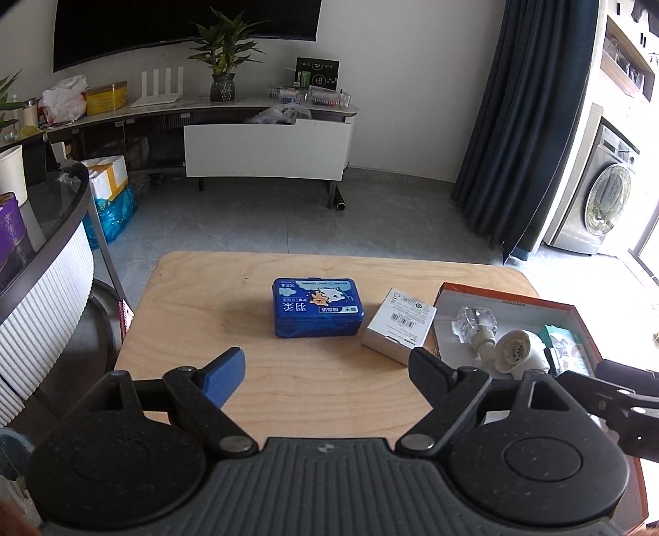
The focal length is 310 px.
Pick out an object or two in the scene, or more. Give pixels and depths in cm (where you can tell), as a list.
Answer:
- curved grey counter [45,264]
- TV stand [263,136]: 95.3 cm
- white carton [399,325]: 29.9 cm
- wooden table [312,388]: 26.1 cm
- clear glass bottle [475,324]
- blue tin [317,307]: 29.4 cm

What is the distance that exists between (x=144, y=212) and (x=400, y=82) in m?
1.299

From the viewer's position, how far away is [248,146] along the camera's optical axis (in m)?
0.967

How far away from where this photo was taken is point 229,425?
0.222 ft

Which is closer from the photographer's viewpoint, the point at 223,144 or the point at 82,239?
the point at 82,239

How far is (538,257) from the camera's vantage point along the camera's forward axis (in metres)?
1.317

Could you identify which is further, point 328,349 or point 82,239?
point 82,239

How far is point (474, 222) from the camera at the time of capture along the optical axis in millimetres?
1324

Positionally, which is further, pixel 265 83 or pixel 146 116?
pixel 265 83

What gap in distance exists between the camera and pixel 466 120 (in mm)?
1342

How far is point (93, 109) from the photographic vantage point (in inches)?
35.12

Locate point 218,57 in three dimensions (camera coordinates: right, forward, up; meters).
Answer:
(-0.425, 0.901, 0.873)

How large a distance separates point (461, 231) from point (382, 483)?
57.32 inches

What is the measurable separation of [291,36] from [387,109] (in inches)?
22.88

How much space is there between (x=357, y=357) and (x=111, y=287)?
2.669ft

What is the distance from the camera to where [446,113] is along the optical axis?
4.346 feet

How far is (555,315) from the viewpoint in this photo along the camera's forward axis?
33.3 centimetres

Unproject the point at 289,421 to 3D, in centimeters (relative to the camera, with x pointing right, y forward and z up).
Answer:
(-3.2, 23.3, -11.3)
